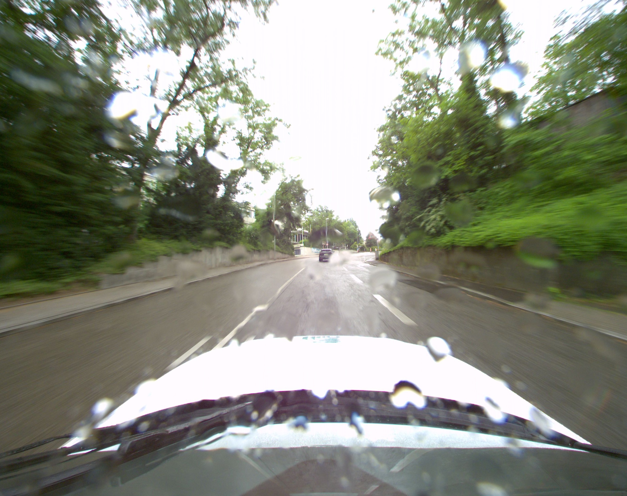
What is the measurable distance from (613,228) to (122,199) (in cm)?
1664

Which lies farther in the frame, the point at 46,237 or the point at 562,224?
the point at 46,237

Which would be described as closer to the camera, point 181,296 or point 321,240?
point 181,296

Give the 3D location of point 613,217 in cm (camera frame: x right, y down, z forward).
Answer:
(755, -74, 600)

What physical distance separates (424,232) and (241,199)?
16.6m

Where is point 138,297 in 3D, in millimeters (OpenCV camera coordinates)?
(-5863, 1624, 7659)

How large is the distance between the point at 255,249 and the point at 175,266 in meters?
14.5

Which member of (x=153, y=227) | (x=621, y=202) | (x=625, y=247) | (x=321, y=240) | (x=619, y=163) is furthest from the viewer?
(x=321, y=240)

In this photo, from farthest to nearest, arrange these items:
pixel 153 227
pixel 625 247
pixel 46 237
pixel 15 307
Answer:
1. pixel 153 227
2. pixel 46 237
3. pixel 15 307
4. pixel 625 247

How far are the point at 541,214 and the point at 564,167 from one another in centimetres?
185

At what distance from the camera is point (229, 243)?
2249 centimetres

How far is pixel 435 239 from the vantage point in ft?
41.3

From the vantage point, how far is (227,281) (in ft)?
37.8

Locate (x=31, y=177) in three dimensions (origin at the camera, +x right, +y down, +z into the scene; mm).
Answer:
(-8672, -2049, 7101)

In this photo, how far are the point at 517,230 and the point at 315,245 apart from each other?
66.8m

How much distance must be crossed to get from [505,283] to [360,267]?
1174 centimetres

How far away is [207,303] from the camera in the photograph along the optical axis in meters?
6.69

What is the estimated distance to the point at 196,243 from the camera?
15.6 meters

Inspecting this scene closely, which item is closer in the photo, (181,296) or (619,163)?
(181,296)

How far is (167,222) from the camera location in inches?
571

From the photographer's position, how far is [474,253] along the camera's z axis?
9558mm

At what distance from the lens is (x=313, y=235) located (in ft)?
245

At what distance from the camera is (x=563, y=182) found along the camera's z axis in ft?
27.5
